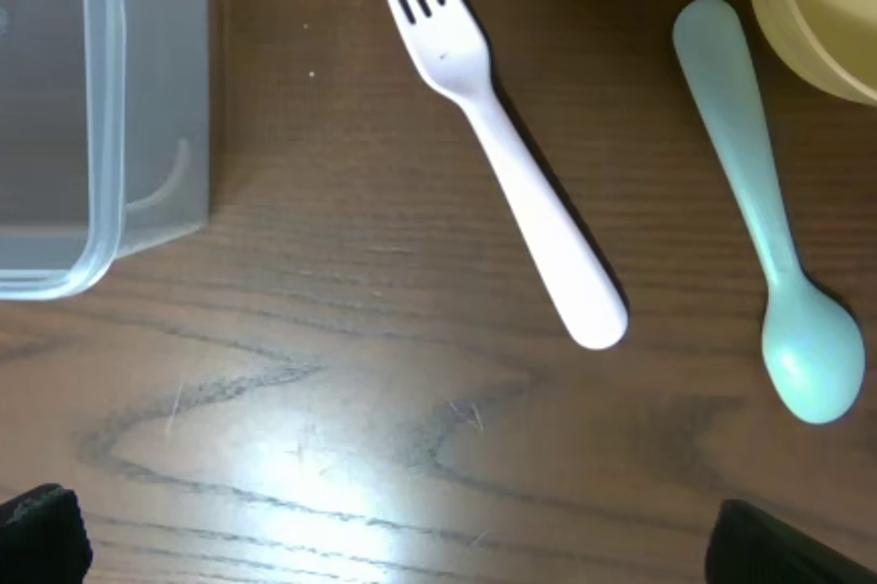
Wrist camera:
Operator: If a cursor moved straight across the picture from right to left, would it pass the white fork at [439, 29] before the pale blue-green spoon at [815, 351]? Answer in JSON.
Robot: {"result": "no"}
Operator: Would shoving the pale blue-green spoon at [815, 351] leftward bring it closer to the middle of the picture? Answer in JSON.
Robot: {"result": "yes"}
